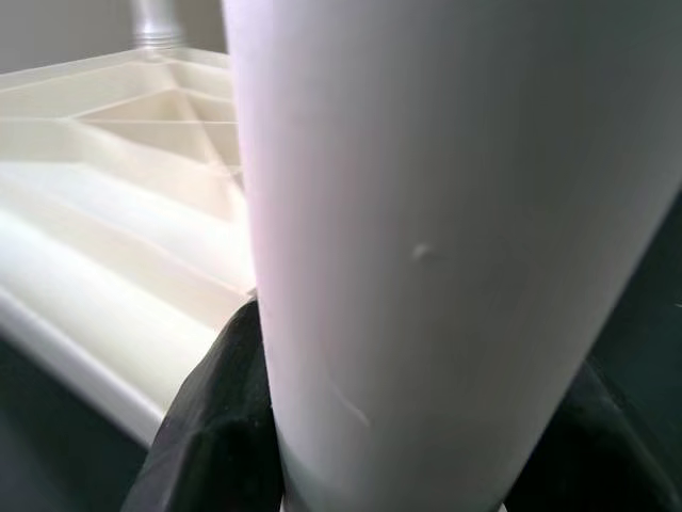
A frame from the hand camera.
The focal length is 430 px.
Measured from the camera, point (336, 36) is 43 millimeters away.
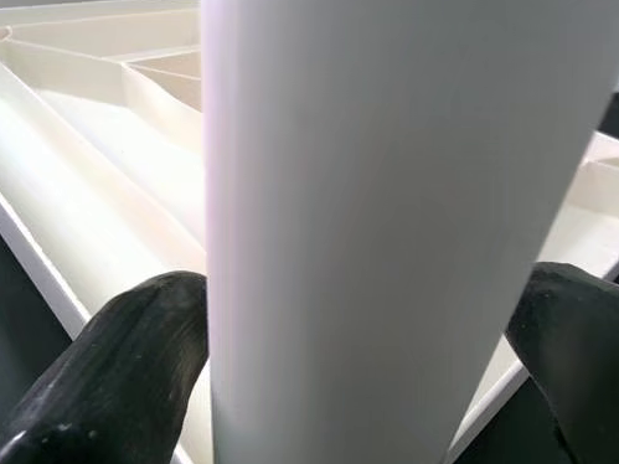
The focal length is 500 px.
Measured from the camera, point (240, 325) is 62 millimeters away.
